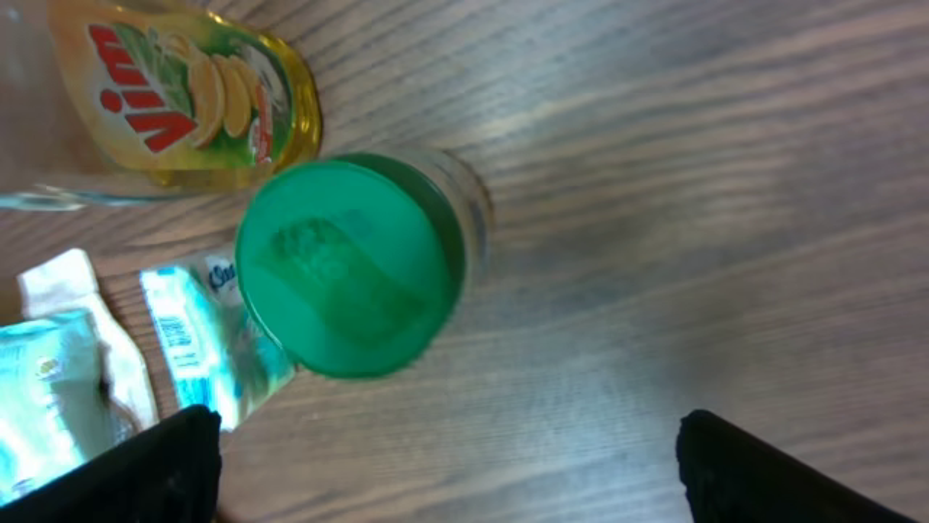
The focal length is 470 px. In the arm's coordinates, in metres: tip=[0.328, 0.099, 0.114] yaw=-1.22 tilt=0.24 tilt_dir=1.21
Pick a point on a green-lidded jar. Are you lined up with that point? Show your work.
Green-lidded jar: at (363, 240)
Going straight down, the gripper lands at: (510, 267)
Error right in the image ≈ -0.034 m
Error up in the image ≈ 0.029 m
Image right, in the arm's axes = (cos(yaw), sin(yaw)) = (cos(-1.22), sin(-1.22)) = (0.344, -0.939)
Image up, in the arm's axes = (-sin(yaw), cos(yaw)) = (0.939, 0.344)
Move = error right × image right + error up × image up = -0.034 × (0.344, -0.939) + 0.029 × (0.939, 0.344) = (0.016, 0.042) m
Target = tip + move = (0.328, 0.099) + (0.016, 0.042) = (0.344, 0.141) m
Length of the move = √(0.016² + 0.042²) = 0.045 m
Lined up (within 0.02 m)? 0.045 ≥ 0.02, so no
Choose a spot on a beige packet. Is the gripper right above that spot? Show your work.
Beige packet: at (60, 289)
Going straight down, the gripper lands at: (510, 267)
Error right in the image ≈ -0.251 m
Error up in the image ≈ -0.029 m
Image right, in the arm's axes = (cos(yaw), sin(yaw)) = (cos(-1.22), sin(-1.22)) = (0.344, -0.939)
Image up, in the arm's axes = (-sin(yaw), cos(yaw)) = (0.939, 0.344)
Move = error right × image right + error up × image up = -0.251 × (0.344, -0.939) + (-0.029) × (0.939, 0.344) = (-0.114, 0.226) m
Target = tip + move = (0.328, 0.099) + (-0.114, 0.226) = (0.214, 0.325) m
Length of the move = √((-0.114)² + 0.226²) = 0.253 m
Lined up (within 0.02 m)? 0.253 ≥ 0.02, so no
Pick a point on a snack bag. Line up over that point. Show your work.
Snack bag: at (230, 368)
Going straight down, the gripper lands at: (510, 267)
Error right in the image ≈ -0.113 m
Error up in the image ≈ -0.039 m
Image right, in the arm's axes = (cos(yaw), sin(yaw)) = (cos(-1.22), sin(-1.22)) = (0.344, -0.939)
Image up, in the arm's axes = (-sin(yaw), cos(yaw)) = (0.939, 0.344)
Move = error right × image right + error up × image up = -0.113 × (0.344, -0.939) + (-0.039) × (0.939, 0.344) = (-0.075, 0.093) m
Target = tip + move = (0.328, 0.099) + (-0.075, 0.093) = (0.253, 0.192) m
Length of the move = √((-0.075)² + 0.093²) = 0.119 m
Lined up already (within 0.02 m)? 0.119 ≥ 0.02, so no
